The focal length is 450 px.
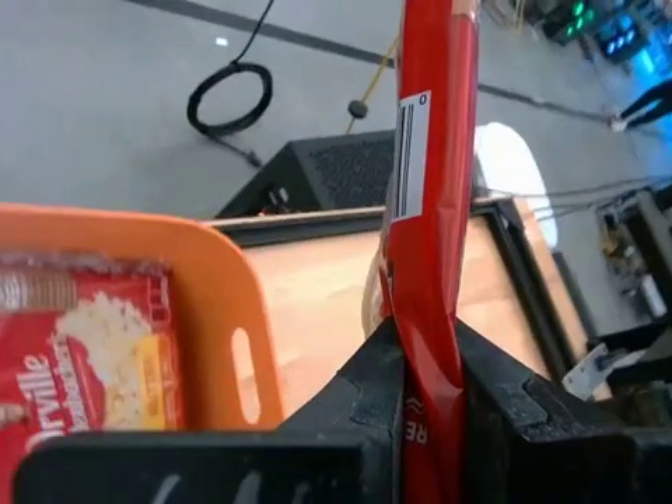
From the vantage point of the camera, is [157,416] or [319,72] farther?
[319,72]

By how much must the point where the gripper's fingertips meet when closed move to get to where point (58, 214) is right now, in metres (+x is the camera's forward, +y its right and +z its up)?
(0.128, -0.157, 0.038)

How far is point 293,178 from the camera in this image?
3.132 ft

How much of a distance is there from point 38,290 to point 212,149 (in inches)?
50.93

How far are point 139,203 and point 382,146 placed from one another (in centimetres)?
67.9

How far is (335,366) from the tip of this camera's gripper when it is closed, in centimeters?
35.5

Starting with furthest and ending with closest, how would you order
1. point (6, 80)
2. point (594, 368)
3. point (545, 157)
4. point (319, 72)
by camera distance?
point (545, 157), point (319, 72), point (6, 80), point (594, 368)

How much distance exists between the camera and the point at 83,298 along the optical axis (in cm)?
27.2

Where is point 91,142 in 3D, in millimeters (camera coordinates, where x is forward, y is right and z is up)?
(1267, -644, 292)

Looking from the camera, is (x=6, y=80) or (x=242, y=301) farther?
(x=6, y=80)

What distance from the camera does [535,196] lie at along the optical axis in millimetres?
1396

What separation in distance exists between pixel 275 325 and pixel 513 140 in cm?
127.7

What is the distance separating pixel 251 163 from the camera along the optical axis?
5.092 ft

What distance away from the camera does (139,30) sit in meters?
1.49

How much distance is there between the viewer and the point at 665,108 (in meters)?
4.09

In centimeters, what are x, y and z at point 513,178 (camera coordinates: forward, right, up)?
(135.1, 54.6, 22.7)

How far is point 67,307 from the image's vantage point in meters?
0.27

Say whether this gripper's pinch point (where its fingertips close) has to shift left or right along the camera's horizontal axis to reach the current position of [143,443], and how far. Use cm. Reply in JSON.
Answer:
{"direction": "left", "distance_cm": 3.6}

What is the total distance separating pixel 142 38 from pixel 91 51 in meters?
0.18

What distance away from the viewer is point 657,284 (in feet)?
2.84

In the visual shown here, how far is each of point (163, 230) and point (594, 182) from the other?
3.96 meters

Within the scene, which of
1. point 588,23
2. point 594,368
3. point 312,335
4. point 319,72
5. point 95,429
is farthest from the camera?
point 588,23

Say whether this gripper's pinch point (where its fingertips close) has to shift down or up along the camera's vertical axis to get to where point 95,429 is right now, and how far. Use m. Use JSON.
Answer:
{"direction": "down", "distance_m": 0.078}

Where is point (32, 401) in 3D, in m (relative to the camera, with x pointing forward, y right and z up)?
(0.246, -0.155, -0.077)

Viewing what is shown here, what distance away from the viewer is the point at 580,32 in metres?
4.22

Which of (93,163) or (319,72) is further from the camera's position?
(319,72)

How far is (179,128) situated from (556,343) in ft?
4.05
